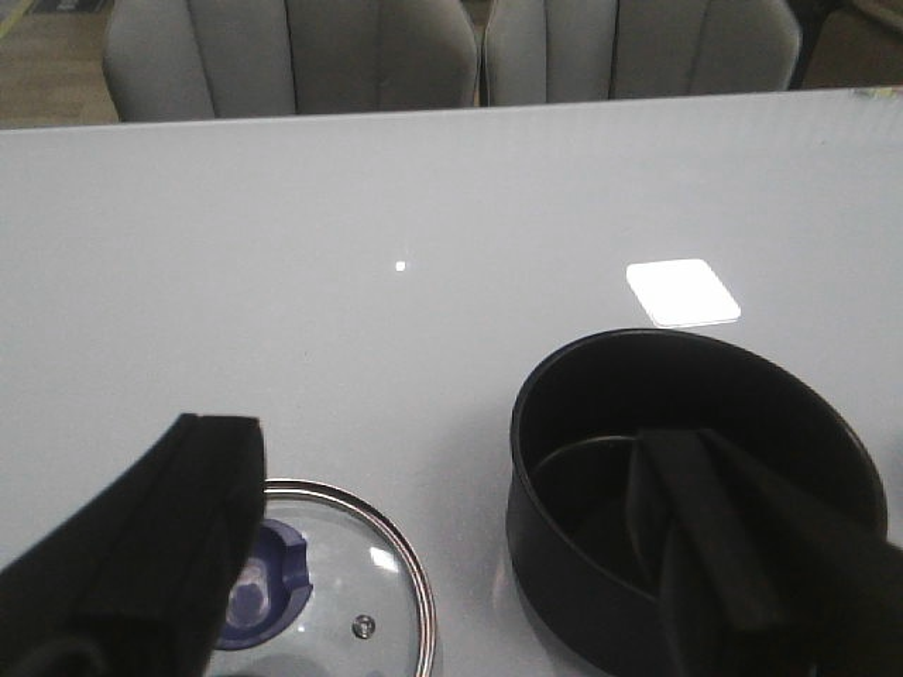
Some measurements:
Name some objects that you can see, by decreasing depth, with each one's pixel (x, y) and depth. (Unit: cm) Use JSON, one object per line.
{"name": "gray chair", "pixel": [535, 51], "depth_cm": 103.0}
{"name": "gray chair", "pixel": [164, 59], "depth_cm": 89.7}
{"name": "white square paper", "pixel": [677, 292], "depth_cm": 56.4}
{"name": "black pot", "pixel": [577, 416], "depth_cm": 41.5}
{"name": "glass pot lid", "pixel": [328, 586], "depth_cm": 35.8}

